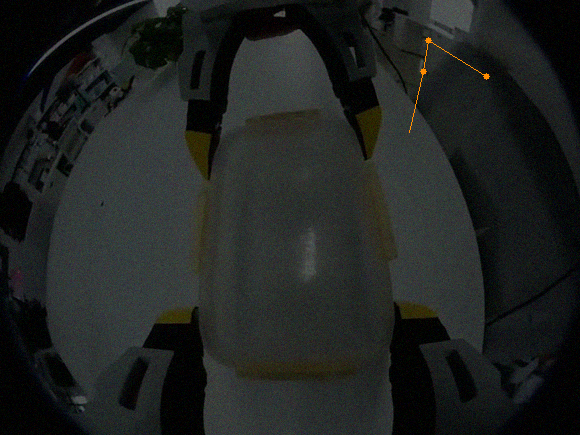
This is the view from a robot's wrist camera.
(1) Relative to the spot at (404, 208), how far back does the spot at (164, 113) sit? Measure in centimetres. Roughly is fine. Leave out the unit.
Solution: 12
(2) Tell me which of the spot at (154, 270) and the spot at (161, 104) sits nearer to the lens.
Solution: spot at (154, 270)
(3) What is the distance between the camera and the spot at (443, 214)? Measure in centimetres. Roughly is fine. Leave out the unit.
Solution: 17
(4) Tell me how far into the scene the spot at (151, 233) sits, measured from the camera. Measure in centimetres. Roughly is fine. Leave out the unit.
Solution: 19
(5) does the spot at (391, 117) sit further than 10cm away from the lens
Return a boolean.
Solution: true
